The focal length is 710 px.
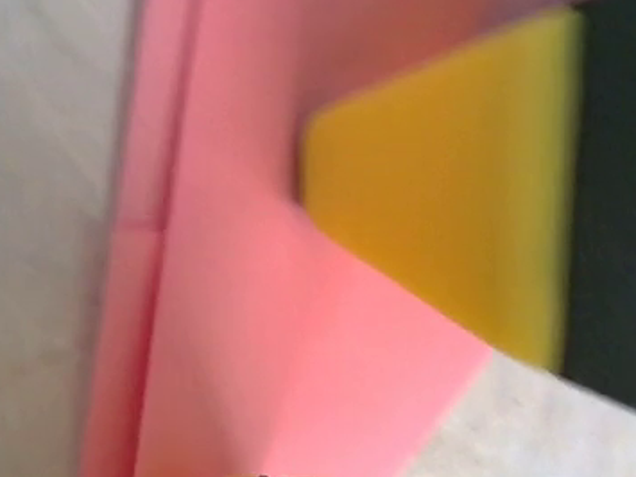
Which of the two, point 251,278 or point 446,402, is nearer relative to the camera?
point 251,278

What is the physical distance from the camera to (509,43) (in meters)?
0.067

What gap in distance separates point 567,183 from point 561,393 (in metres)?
0.103

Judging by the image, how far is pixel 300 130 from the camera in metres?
0.096

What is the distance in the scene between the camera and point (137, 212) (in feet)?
0.270

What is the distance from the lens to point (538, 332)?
0.070m

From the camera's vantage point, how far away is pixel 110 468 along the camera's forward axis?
8.7 cm

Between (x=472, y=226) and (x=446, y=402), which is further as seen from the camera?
(x=446, y=402)

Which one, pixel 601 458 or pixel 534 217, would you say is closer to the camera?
pixel 534 217

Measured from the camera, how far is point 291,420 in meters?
0.106

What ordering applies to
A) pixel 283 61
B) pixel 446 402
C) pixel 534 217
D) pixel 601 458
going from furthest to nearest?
pixel 601 458, pixel 446 402, pixel 283 61, pixel 534 217

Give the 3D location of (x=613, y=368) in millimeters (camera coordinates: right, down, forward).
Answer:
(28, 12, 69)

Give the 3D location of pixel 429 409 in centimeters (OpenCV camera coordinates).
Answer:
(2.0, 3.1, 12.8)

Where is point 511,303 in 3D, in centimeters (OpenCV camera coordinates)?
(1.9, 0.6, 7.1)

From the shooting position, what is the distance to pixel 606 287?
0.067 meters

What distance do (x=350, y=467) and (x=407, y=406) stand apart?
1.5cm

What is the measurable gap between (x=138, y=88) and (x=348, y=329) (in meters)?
0.050

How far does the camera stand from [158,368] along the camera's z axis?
0.089m

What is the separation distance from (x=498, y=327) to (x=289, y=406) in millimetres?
43

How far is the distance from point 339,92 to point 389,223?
0.026 metres

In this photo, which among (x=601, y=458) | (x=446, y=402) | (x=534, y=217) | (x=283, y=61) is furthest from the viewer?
(x=601, y=458)

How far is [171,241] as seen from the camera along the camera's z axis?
86 mm
